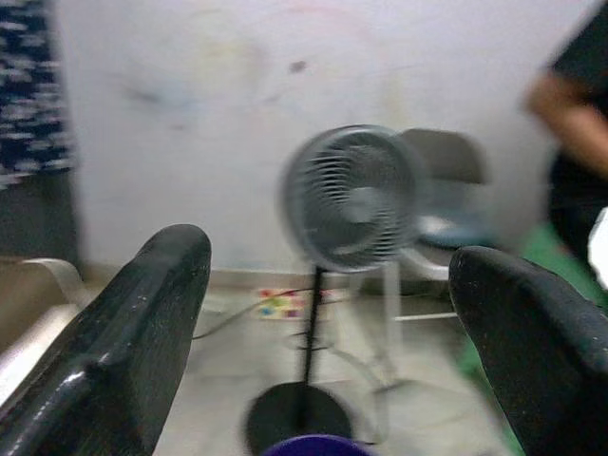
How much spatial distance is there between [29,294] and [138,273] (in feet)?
0.956

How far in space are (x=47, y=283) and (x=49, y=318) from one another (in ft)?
0.094

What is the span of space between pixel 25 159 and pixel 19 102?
0.432 feet

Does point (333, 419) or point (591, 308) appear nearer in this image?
point (591, 308)

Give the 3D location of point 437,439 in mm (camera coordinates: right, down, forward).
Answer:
(329, 537, 964)

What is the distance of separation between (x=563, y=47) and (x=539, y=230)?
0.426 meters

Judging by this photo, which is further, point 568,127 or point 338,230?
point 568,127

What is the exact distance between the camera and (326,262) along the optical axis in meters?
0.657

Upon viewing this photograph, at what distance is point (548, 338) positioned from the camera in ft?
0.212

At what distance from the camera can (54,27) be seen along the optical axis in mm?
1103

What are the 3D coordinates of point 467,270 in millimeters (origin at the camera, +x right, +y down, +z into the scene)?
(40, 11, 96)

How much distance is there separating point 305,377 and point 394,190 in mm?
471

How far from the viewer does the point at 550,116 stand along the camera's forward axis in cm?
83.0

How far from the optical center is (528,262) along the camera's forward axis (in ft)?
0.269

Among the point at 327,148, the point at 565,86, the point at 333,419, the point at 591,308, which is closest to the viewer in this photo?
the point at 591,308

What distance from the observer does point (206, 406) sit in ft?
3.185

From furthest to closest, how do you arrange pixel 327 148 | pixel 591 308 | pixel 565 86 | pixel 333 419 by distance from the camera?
pixel 333 419 > pixel 565 86 > pixel 327 148 > pixel 591 308

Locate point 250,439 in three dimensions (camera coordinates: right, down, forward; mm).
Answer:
(-129, 492, 883)

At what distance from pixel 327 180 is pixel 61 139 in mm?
777

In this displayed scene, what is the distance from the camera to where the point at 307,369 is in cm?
85.3

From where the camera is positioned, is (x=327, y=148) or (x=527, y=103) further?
(x=527, y=103)

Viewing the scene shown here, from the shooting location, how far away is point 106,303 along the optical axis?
0.206ft

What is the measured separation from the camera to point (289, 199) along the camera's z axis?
60.6 centimetres
